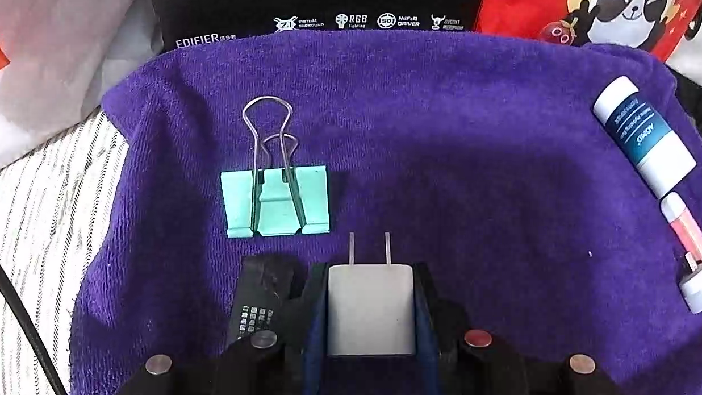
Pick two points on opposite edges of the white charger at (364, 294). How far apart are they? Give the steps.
Physical span ≈ 2.6 cm
Edge pixels: (327, 294), (413, 294)
Span in pixels = 413 - 327 = 86 px
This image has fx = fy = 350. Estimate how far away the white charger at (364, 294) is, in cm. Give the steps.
Depth = focal length · physical span / span in pixels = 350 · 2.6 / 86 = 10.6 cm
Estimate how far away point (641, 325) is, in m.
0.122
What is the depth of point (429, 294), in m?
0.097
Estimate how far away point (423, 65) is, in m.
0.173
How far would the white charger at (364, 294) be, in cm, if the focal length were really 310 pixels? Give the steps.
Depth = focal length · physical span / span in pixels = 310 · 2.6 / 86 = 9.4 cm
